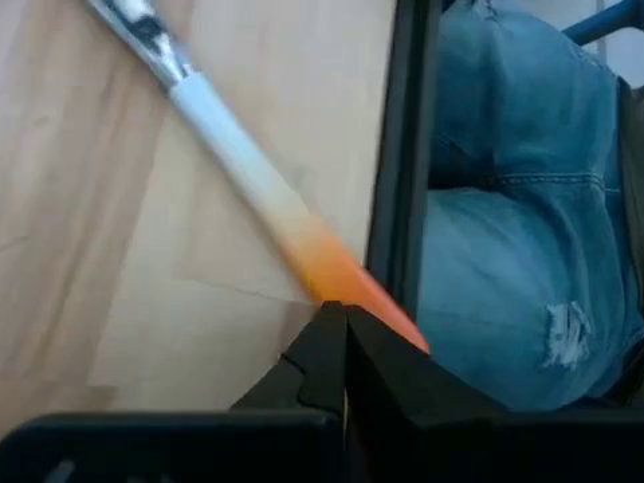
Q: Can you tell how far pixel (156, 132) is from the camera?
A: approximately 108 mm
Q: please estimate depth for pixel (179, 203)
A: approximately 108 mm
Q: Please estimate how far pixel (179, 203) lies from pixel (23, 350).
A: approximately 47 mm
